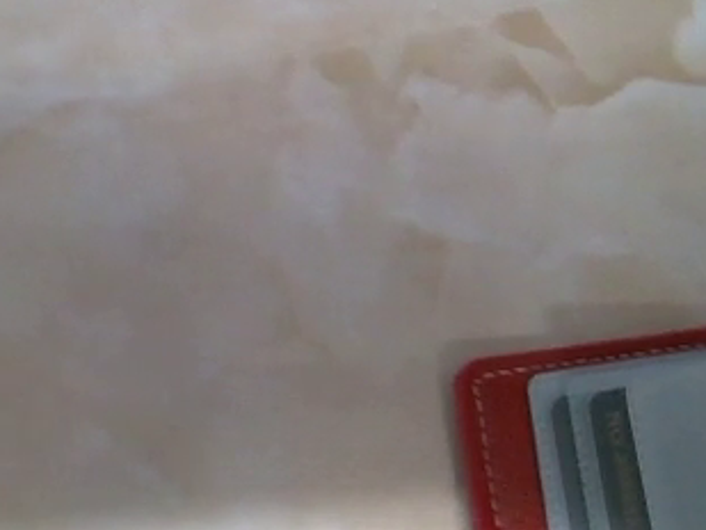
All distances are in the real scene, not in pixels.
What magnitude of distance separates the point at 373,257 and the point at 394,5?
0.049 m

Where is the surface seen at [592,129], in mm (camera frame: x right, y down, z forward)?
(45, -26, 183)

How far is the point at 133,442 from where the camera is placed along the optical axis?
6.22 inches

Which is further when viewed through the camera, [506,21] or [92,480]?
[506,21]

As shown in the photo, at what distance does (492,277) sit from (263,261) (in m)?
0.043

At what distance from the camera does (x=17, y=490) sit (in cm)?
15.3

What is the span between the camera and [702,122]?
18.8cm

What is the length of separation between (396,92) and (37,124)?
68 millimetres

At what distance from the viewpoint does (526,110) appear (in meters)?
0.180

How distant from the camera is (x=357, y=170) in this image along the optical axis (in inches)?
6.76

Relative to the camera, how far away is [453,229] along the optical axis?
0.574ft

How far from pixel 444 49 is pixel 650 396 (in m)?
0.076

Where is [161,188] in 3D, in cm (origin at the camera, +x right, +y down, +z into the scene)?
(-3.5, -1.4, 16.3)

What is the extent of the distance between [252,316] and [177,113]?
40 mm

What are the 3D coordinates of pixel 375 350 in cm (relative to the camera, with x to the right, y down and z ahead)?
(0.4, 1.6, 17.0)

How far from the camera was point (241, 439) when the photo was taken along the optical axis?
0.162 m

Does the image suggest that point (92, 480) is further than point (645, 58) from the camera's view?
No

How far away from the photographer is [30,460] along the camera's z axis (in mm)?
154

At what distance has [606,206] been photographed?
182 millimetres

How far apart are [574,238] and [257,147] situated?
0.063 metres

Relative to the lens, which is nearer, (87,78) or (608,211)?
(87,78)
